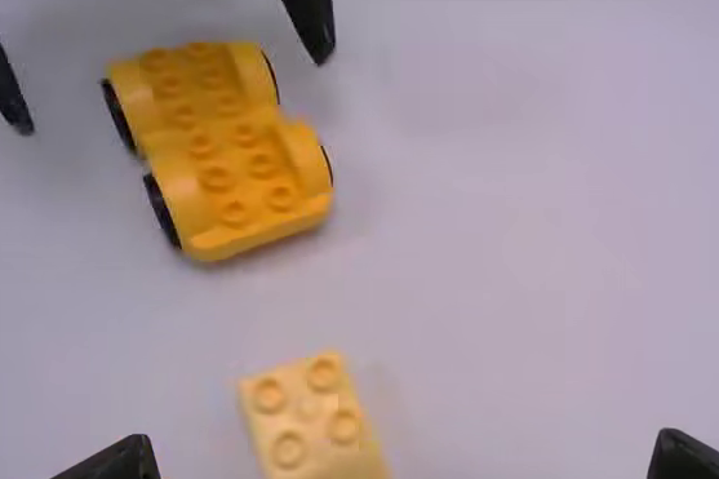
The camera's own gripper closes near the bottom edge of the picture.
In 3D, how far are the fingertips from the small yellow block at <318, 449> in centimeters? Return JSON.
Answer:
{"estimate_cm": 5.1}
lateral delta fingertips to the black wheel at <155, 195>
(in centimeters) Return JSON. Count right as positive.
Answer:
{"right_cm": -8.2}
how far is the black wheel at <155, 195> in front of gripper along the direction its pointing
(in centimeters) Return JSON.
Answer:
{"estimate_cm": 8.9}
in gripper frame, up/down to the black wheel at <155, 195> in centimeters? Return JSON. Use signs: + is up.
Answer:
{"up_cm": 2.4}
